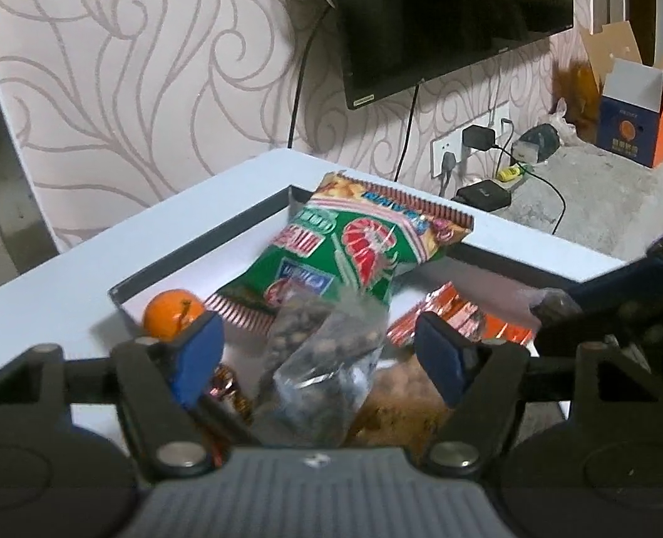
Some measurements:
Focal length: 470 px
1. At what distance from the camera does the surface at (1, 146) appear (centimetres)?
The depth is 37.8 centimetres.
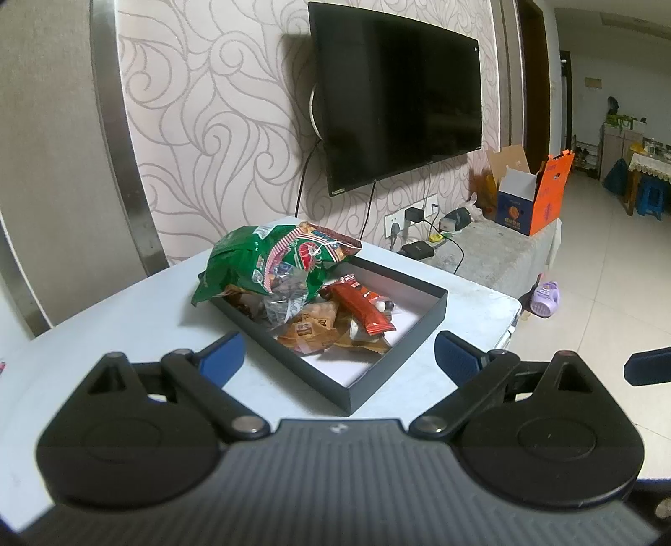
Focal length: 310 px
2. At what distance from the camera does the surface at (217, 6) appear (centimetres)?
The depth is 50.5 centimetres.
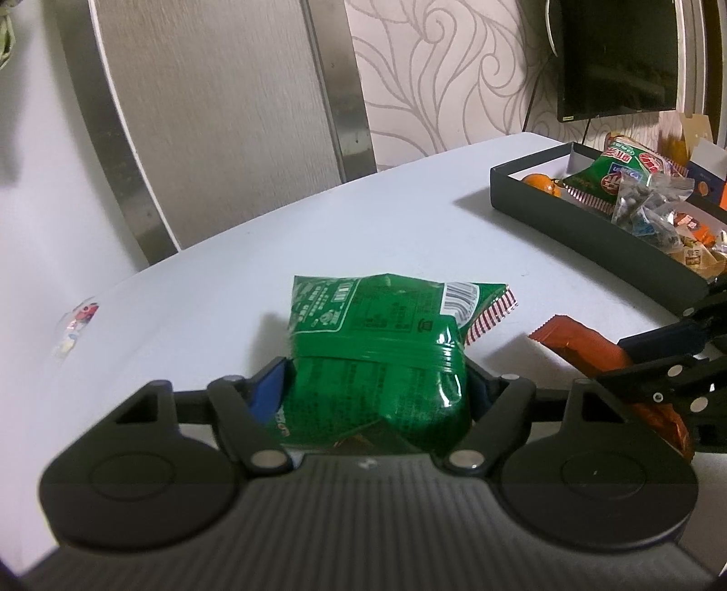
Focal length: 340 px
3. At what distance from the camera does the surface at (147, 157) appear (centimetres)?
The depth is 36.7 centimetres.
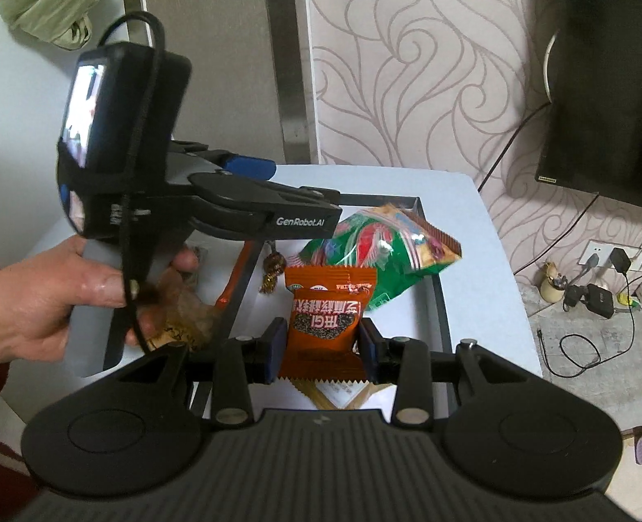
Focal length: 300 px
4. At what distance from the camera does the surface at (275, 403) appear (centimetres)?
The depth is 21.9 centimetres.
